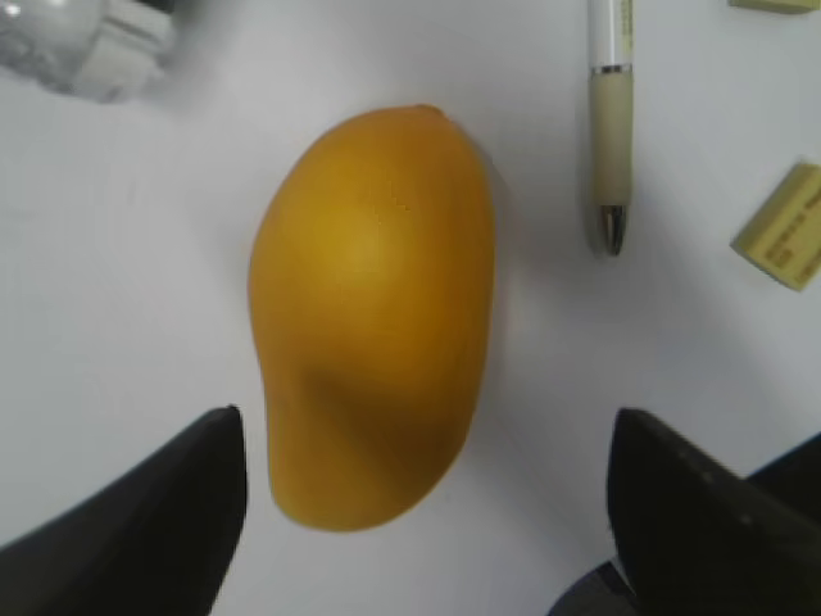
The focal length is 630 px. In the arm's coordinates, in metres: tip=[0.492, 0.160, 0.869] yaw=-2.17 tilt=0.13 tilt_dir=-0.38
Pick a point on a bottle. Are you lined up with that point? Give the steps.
Bottle: pixel (98, 50)
Spot straight below the gripper: (428, 323)
Offset right in the image ≈ -0.081 m
Offset up in the image ≈ 0.081 m
Image right, in the arm's axes = (cos(yaw), sin(yaw)) = (cos(-2.17), sin(-2.17)) = (-0.564, -0.826)
Image up, in the arm's axes = (-sin(yaw), cos(yaw)) = (0.826, -0.564)
Move = offset right × image right + offset up × image up = -0.081 × (-0.564, -0.826) + 0.081 × (0.826, -0.564) = (0.113, 0.021) m
Target = tip + move = (0.492, 0.160) + (0.113, 0.021) = (0.605, 0.181) m
Length of the move = √(0.113² + 0.021²) = 0.115 m
Lined up (within 0.02 m)? 0.115 ≥ 0.02, so no
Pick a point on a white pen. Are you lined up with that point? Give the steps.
White pen: pixel (611, 167)
Spot straight below the gripper: (428, 323)
Offset right in the image ≈ 0.054 m
Offset up in the image ≈ 0.052 m
Image right, in the arm's axes = (cos(yaw), sin(yaw)) = (cos(-2.17), sin(-2.17)) = (-0.564, -0.826)
Image up, in the arm's axes = (-sin(yaw), cos(yaw)) = (0.826, -0.564)
Move = offset right × image right + offset up × image up = 0.054 × (-0.564, -0.826) + 0.052 × (0.826, -0.564) = (0.012, -0.074) m
Target = tip + move = (0.492, 0.160) + (0.012, -0.074) = (0.504, 0.086) m
Length of the move = √(0.012² + (-0.074)²) = 0.075 m
Lined up (within 0.02 m)? 0.075 ≥ 0.02, so no
